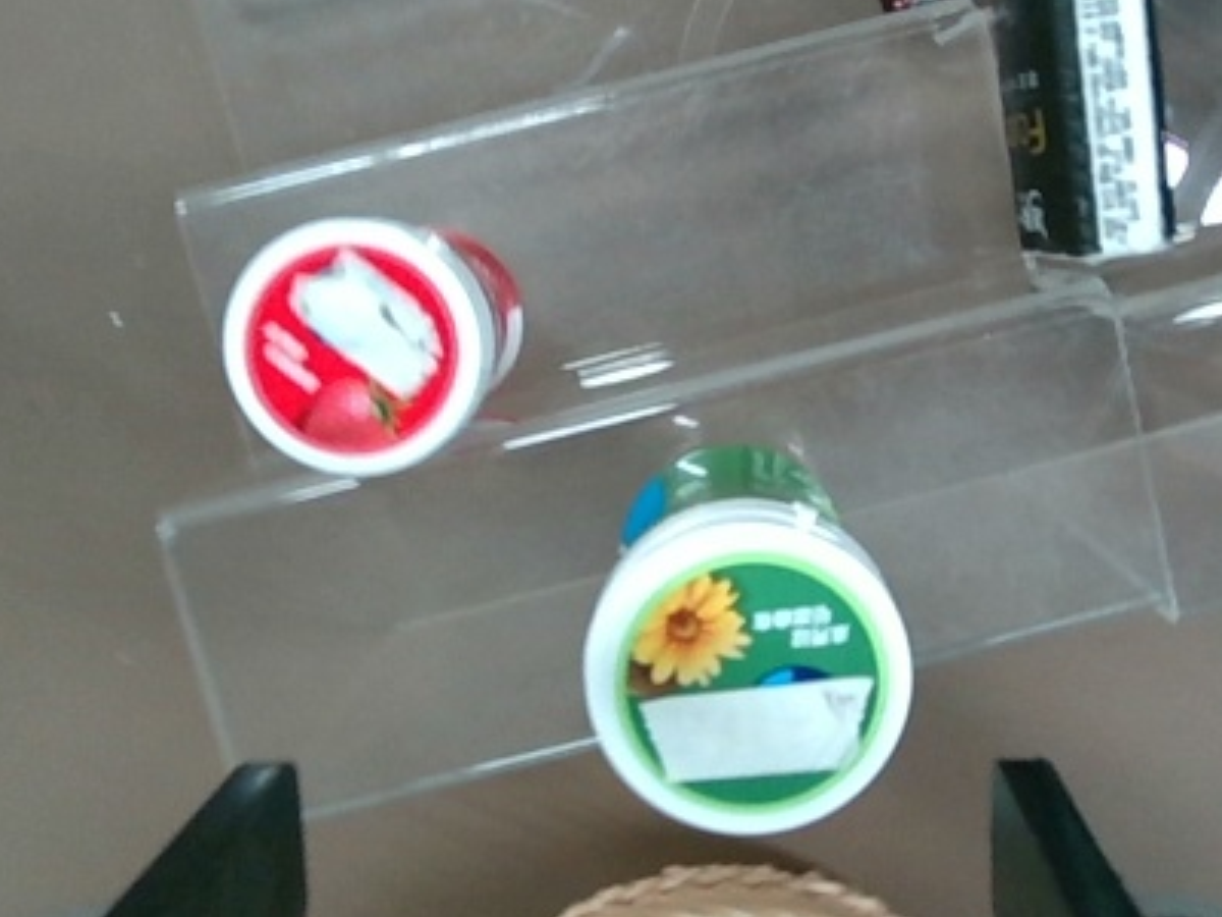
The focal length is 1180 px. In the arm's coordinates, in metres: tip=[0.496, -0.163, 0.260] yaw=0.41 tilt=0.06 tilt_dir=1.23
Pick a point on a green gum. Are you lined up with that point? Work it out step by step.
Green gum: pixel (759, 673)
Going straight down, the gripper lands at: (659, 676)
Gap right in the image: about 0.016 m
Gap up in the image: about 0.000 m
Image right, in the arm's axes = (cos(yaw), sin(yaw)) = (cos(0.41), sin(0.41)) = (0.917, 0.399)
Image up, in the arm's axes = (-sin(yaw), cos(yaw)) = (-0.399, 0.917)
Move = gap right * image right + gap up * image up = 0.016 * (0.917, 0.399) + 0.000 * (-0.399, 0.917) = (0.015, 0.006) m
Target = tip + move = (0.496, -0.163) + (0.015, 0.006) = (0.511, -0.157) m
Length of the move = sqrt(0.015^2 + 0.006^2) = 0.016 m
Lined up (within 0.02 m)? 0.016 < 0.02, so yes
